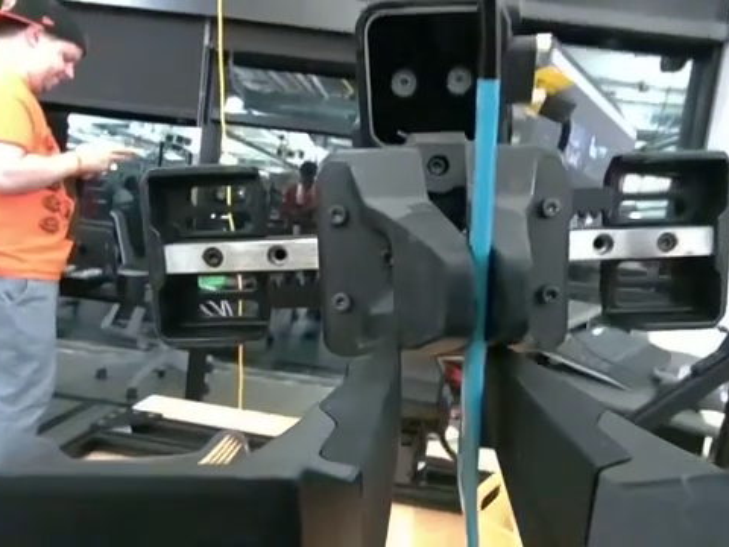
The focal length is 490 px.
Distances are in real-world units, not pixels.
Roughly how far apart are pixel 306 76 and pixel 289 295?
351.7 centimetres

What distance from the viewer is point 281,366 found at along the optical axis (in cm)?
342.6

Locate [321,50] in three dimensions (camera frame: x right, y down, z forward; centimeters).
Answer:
(-27.8, -145.8, 325.4)

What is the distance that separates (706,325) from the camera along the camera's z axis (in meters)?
0.149

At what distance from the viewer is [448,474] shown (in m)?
0.580

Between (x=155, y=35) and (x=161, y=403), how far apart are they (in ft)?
10.283

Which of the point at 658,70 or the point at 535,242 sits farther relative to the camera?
the point at 658,70

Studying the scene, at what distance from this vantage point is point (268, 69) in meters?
3.351

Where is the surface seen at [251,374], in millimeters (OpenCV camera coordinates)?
(-728, 656, 3239)

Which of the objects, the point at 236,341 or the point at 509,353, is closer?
the point at 509,353

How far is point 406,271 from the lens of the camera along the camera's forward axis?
10.3 centimetres

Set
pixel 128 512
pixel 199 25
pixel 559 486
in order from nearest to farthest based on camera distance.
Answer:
1. pixel 128 512
2. pixel 559 486
3. pixel 199 25

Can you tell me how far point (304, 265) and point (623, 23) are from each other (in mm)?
3640

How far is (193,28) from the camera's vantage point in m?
3.146

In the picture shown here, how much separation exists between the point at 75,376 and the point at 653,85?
4148 millimetres

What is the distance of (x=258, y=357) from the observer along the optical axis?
3432mm

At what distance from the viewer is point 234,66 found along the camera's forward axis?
3356mm

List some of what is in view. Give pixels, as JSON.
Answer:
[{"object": "blue handle", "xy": [479, 228]}]
